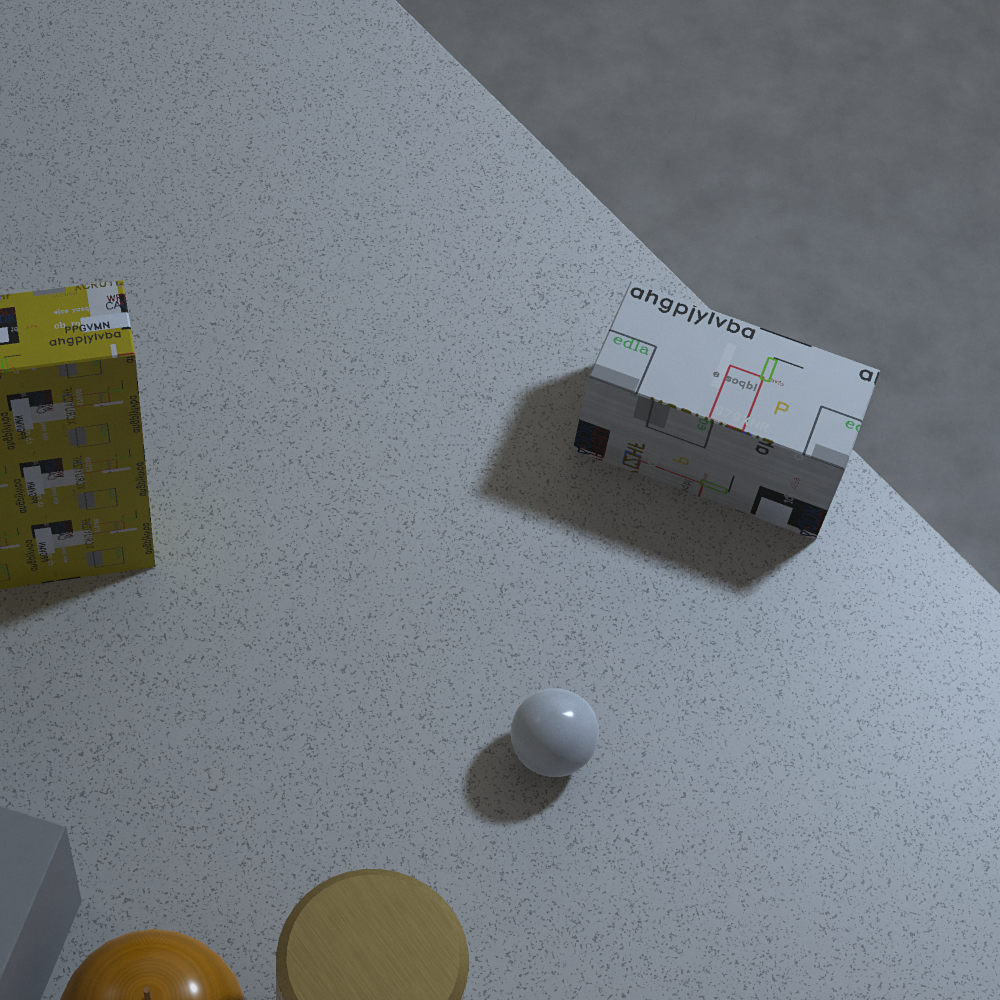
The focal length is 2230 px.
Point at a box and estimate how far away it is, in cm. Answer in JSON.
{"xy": [723, 409], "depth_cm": 104.6}
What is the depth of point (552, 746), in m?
0.985
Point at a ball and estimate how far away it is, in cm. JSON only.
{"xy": [554, 732], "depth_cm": 98.5}
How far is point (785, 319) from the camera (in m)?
2.304
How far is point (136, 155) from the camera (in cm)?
117.8
